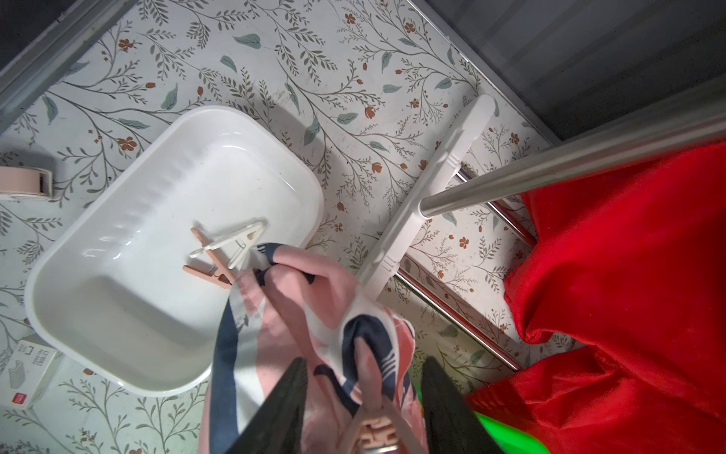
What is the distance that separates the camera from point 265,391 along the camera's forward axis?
12.6 centimetres

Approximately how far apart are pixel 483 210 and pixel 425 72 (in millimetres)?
217

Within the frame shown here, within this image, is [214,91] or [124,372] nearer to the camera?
[124,372]

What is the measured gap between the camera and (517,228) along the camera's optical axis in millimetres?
369

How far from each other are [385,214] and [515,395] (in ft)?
0.932

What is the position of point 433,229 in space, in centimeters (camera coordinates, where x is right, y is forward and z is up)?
(10.3, 37.3, -0.4)

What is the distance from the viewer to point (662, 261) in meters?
0.255

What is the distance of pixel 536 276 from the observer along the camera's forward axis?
1.056ft

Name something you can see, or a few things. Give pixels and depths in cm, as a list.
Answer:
- white tub (117, 299): 26.6 cm

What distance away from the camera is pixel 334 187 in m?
0.340

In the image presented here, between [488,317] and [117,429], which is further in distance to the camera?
[488,317]

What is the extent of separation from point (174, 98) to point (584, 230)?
1.572 ft

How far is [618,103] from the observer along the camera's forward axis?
0.381 meters

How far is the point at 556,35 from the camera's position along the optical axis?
0.358 metres

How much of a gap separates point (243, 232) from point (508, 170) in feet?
0.868

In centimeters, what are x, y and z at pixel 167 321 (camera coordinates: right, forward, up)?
(-21.5, 27.9, -9.8)

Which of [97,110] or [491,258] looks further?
[491,258]

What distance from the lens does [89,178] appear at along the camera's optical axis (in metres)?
0.270
